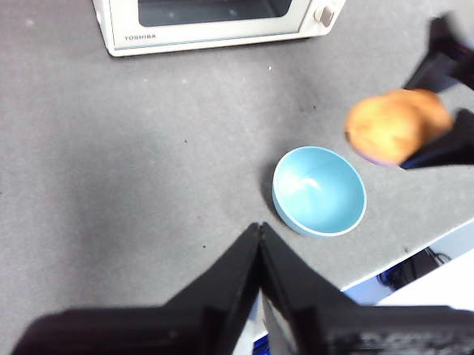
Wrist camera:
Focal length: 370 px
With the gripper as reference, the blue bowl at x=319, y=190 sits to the right.
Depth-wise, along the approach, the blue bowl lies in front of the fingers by 13.8 in.
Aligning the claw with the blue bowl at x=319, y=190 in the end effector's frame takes 3.2 in right and 5.6 in down.
